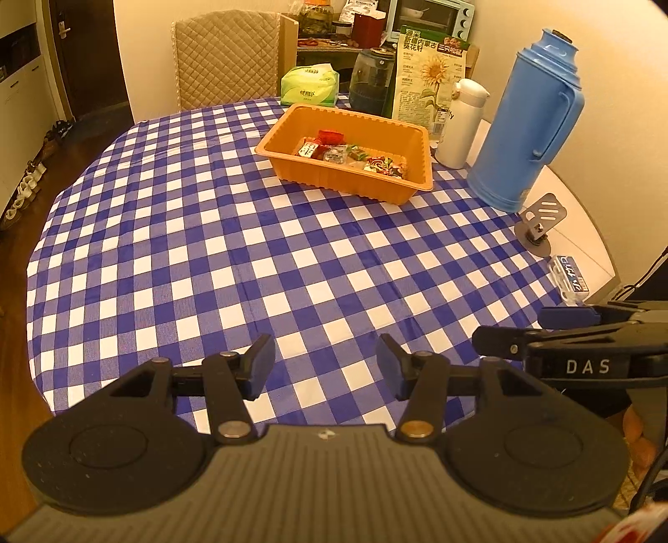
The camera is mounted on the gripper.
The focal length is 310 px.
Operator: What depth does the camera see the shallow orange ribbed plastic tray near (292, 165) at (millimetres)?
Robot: I'd say 459 millimetres.
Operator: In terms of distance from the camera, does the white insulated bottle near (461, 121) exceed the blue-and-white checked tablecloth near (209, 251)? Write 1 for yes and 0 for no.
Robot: 1
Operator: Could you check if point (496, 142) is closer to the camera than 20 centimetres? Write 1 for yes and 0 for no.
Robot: 0
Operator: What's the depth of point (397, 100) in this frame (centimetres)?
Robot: The depth is 57.0 centimetres.
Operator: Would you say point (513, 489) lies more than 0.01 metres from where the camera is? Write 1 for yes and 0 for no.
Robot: 1
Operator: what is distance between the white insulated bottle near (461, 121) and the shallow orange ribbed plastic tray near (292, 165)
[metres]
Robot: Approximately 0.330 metres.
